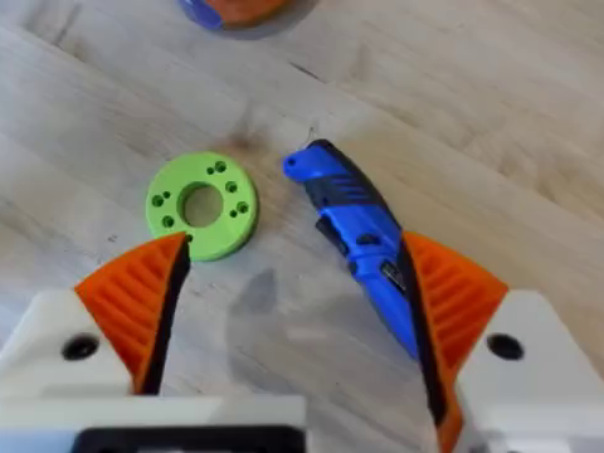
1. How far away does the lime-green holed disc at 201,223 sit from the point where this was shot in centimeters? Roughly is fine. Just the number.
37
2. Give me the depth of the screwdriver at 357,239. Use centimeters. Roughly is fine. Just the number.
33
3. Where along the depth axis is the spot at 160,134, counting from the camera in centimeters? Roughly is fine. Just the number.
39
